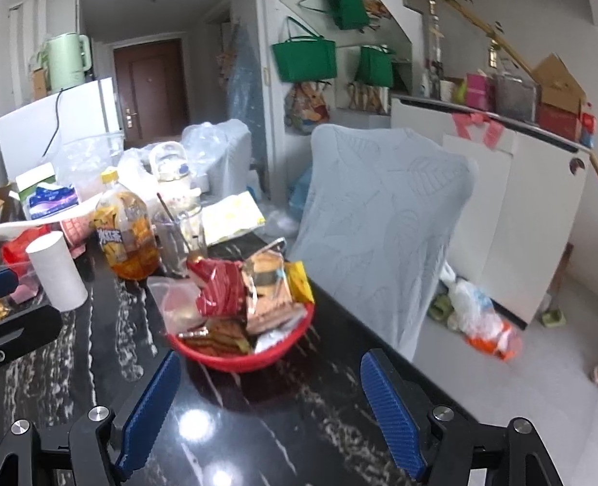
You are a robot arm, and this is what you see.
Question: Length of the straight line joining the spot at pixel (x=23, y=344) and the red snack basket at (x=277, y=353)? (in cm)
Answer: Roughly 23.0 centimeters.

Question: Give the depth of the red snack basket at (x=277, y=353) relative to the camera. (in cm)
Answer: That's 27.7 centimeters.

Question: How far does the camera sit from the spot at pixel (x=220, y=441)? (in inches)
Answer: I'd estimate 9.4 inches.

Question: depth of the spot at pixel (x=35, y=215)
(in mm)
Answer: Looks like 515 millimeters.

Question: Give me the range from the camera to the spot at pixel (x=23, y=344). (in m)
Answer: The depth is 0.078 meters.

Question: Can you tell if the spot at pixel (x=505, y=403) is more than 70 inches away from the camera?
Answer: No.

